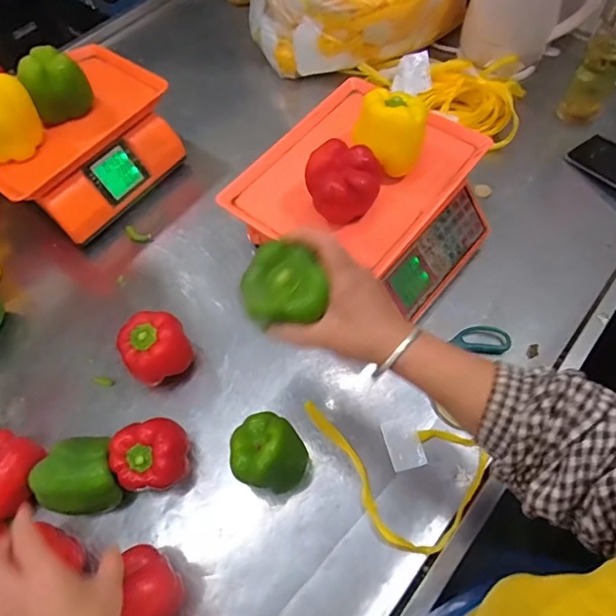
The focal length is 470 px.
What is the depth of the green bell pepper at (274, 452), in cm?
52.2
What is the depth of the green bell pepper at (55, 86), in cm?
66.7
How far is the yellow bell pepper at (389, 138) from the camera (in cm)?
58.0
